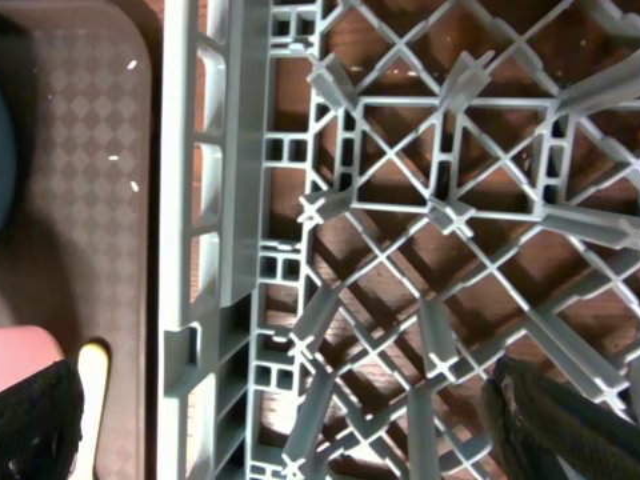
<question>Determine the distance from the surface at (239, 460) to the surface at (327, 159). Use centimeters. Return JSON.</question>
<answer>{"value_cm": 19.9}</answer>
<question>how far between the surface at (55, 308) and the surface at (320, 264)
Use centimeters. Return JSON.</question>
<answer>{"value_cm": 20.0}</answer>
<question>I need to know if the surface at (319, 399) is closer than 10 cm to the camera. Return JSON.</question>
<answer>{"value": false}</answer>
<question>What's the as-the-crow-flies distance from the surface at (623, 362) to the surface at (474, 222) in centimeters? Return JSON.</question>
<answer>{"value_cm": 9.6}</answer>
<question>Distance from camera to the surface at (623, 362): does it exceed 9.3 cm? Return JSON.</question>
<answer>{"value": true}</answer>
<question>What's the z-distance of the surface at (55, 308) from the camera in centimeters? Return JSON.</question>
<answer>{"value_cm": 29.8}</answer>
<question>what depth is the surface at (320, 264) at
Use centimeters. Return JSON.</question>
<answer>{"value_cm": 26.1}</answer>
